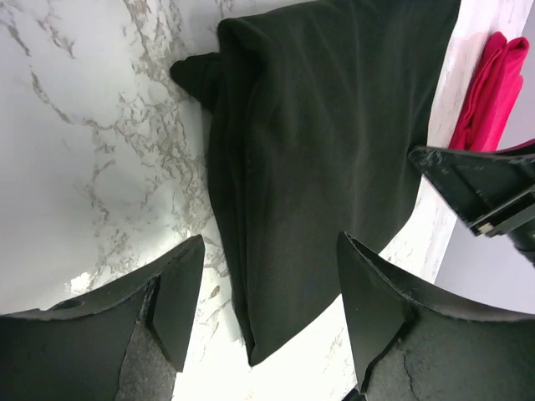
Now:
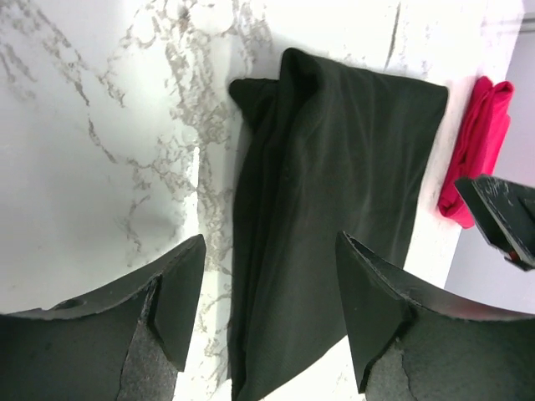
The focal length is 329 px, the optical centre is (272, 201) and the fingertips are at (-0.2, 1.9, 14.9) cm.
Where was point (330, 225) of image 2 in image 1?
[317, 193]
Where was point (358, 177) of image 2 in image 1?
[343, 135]
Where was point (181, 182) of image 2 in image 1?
[151, 145]
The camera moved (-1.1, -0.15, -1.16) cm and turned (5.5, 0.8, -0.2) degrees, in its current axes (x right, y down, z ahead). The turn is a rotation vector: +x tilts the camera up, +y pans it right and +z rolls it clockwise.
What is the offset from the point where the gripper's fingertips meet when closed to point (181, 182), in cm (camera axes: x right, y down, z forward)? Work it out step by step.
Match in image 1: (151, 145)
Lens distortion: small
Without the rotation = (151, 145) rotated by (-5.5, -0.8, 0.2) degrees = (147, 176)
Shift in x = 147 − 181 = -34 px
Pixels from centre = 147 − 272 = -125 px
Depth = (focal length × move right − pixels from centre × move ahead) ÷ shift = (329 × (-1.1) − (-125) × (-1.16)) ÷ (-34) = (-361.9 − 145) ÷ (-34) = -506.9 ÷ (-34) = 14.9 cm
Right of the camera = (x − centre x) × depth ÷ focal length = (181 − 272) × 14.9 ÷ 329 = -4.1 cm
Down from the camera = (y − centre y) × depth ÷ focal length = (182 − 201) × 14.9 ÷ 329 = -0.9 cm
Offset = (right, down, depth) − fingertips = (-4.1, -0.9, 14.9) − (-0.2, 1.9, 14.9) = (-3.9, -2.8, 0.0) cm
Between the fingers? no
